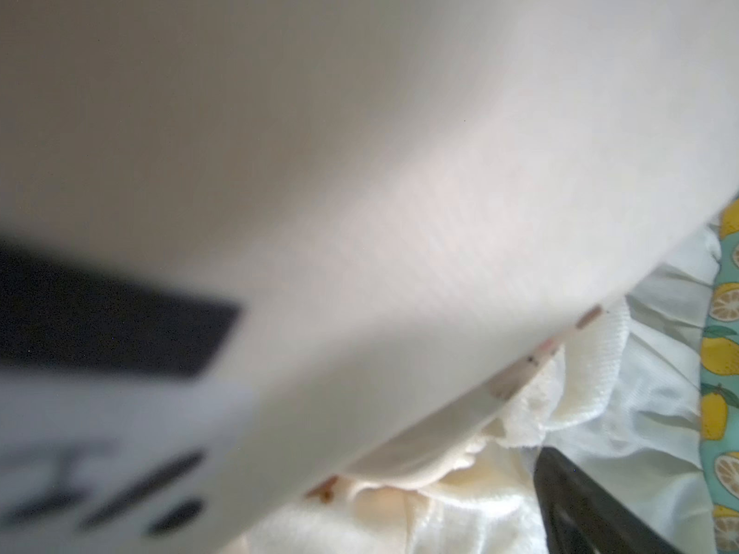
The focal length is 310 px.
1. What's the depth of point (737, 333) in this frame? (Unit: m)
approximately 0.187 m
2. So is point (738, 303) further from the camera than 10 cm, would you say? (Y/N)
Y
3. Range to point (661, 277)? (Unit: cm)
approximately 18.4 cm
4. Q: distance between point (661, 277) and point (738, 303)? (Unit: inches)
approximately 2.3 in
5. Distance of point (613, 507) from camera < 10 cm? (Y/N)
Y
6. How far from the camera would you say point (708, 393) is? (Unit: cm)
approximately 19.6 cm
